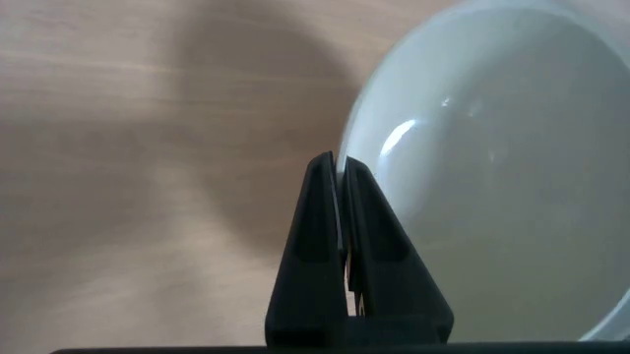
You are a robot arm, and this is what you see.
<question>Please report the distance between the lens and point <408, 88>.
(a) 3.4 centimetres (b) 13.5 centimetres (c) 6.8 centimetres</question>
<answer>b</answer>
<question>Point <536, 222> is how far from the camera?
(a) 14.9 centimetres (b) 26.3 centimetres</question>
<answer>a</answer>
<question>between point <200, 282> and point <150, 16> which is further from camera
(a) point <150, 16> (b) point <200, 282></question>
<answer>a</answer>
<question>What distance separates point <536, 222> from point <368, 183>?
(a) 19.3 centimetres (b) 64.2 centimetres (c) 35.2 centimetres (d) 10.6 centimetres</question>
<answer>d</answer>
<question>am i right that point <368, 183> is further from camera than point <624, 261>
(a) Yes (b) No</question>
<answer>b</answer>
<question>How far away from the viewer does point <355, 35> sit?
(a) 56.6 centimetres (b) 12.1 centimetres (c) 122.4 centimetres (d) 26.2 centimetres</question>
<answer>d</answer>
